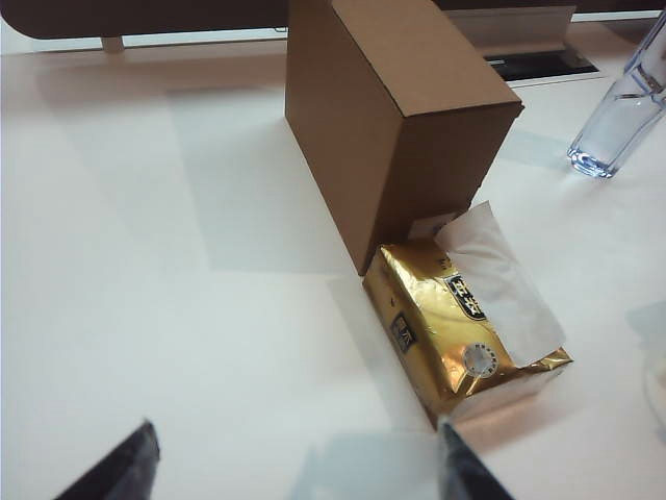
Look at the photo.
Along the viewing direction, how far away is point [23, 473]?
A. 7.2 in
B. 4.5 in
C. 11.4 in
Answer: C
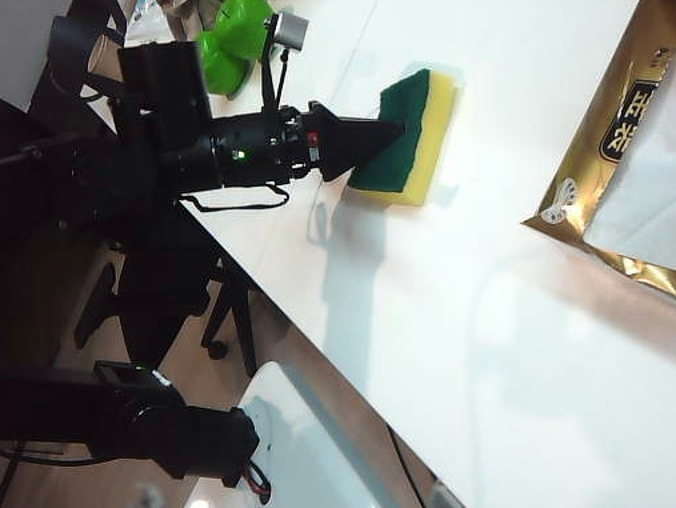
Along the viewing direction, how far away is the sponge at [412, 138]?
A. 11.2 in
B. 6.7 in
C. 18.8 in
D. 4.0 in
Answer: C
